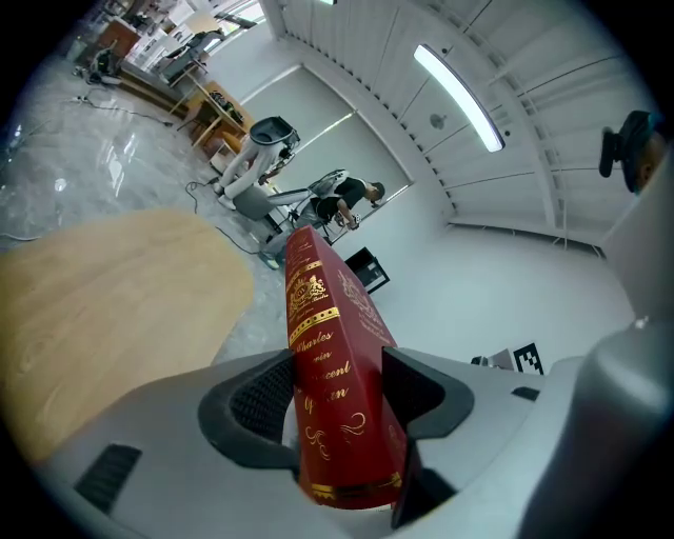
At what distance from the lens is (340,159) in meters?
2.345

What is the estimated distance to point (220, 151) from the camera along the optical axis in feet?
5.576

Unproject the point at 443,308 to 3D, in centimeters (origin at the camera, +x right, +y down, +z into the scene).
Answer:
(106.5, 36.9, 139.0)

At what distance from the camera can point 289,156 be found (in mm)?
1496

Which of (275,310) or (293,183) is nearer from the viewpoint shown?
(275,310)

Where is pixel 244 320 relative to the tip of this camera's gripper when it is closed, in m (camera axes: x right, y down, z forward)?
(-0.634, 0.278, 0.862)

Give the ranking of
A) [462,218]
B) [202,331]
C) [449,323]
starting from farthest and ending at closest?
1. [462,218]
2. [449,323]
3. [202,331]

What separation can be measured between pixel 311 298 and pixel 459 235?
9.413 ft

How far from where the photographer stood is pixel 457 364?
57 millimetres

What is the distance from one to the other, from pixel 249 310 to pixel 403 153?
3.096 meters

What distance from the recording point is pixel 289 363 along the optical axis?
0.267ft

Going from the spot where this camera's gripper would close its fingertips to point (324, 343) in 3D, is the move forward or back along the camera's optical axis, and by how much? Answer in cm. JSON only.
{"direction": "back", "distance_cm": 2.3}

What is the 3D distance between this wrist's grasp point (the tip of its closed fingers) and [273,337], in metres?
1.185

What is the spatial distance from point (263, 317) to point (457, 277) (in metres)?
2.006

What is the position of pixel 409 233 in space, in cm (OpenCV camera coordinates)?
(123.3, -66.4, 253.5)

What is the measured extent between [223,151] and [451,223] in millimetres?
3901

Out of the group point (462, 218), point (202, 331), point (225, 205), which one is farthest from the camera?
point (462, 218)

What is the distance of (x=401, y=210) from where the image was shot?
2.470 m

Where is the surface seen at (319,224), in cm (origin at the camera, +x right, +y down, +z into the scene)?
(-18.2, -50.2, 163.8)

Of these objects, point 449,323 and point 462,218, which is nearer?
point 449,323

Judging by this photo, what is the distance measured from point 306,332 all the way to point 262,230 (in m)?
2.341

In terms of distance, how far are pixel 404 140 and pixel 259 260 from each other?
9.617 feet

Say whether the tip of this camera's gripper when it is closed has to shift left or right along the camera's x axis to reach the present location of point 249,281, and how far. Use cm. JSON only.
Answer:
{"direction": "left", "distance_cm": 37.1}

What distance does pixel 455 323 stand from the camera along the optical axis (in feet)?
3.838

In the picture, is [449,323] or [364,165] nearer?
[449,323]

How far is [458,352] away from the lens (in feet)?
3.140

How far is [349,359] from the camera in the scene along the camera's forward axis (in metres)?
0.078
